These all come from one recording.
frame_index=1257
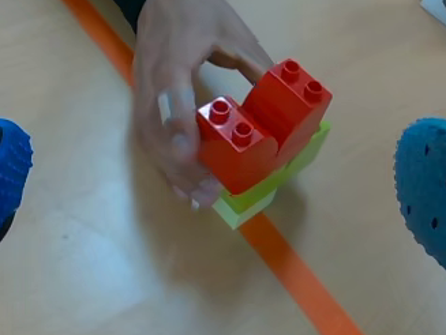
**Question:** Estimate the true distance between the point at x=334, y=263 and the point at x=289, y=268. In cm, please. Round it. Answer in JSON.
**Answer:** {"result_cm": 3}

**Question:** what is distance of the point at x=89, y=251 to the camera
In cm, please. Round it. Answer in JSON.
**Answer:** {"result_cm": 31}

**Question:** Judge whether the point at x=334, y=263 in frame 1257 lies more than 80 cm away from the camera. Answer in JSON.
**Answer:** {"result": false}

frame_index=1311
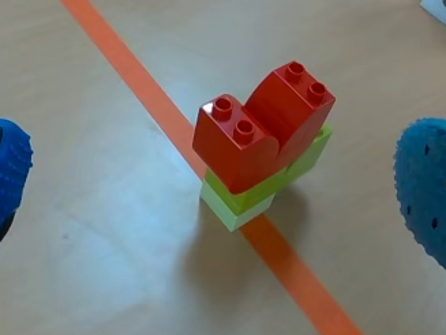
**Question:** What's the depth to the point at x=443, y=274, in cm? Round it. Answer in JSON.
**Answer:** {"result_cm": 33}

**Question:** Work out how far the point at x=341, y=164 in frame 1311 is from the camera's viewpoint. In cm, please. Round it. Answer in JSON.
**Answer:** {"result_cm": 36}

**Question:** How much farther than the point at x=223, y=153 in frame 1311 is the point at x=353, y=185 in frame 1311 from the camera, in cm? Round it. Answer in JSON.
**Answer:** {"result_cm": 9}

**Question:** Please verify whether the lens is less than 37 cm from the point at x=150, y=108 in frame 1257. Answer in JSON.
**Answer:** {"result": true}

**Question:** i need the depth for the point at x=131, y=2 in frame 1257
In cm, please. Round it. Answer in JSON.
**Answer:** {"result_cm": 36}

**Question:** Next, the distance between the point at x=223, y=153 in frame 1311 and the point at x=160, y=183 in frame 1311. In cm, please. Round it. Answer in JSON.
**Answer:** {"result_cm": 8}

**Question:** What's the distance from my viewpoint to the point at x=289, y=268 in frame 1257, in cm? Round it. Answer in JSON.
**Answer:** {"result_cm": 32}

